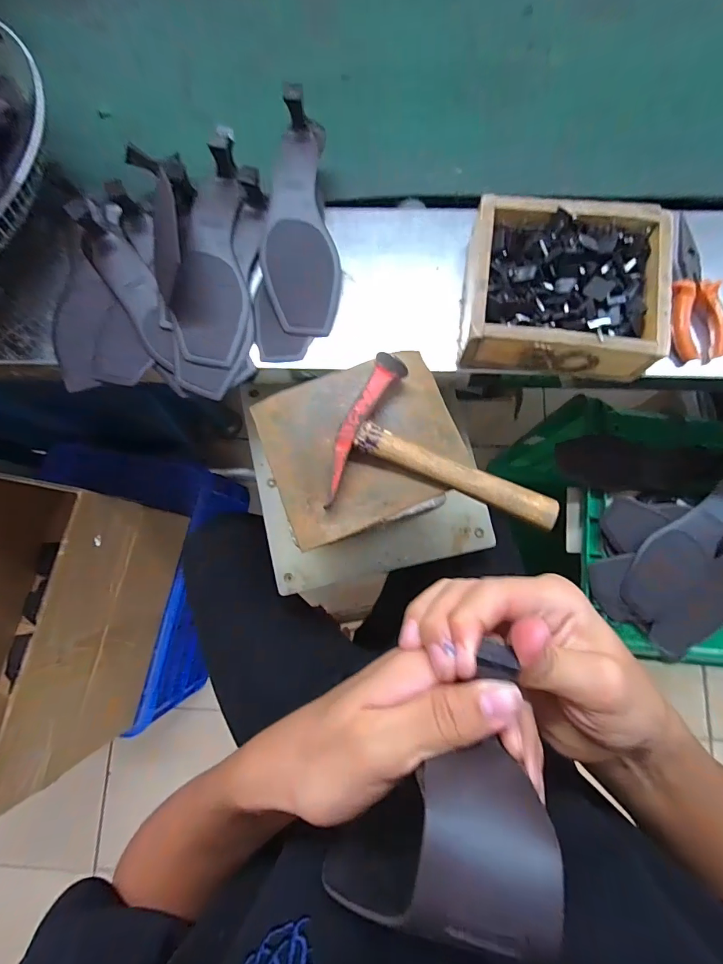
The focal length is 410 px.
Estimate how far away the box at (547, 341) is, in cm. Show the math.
Edges: (463, 289), (671, 289)
Physical size ≈ 20.9 cm
Apparent size = 671 - 463 = 208 px
Distance = focal length · physical size / apparent size = 410 · 20.9 / 208 = 41.2 cm
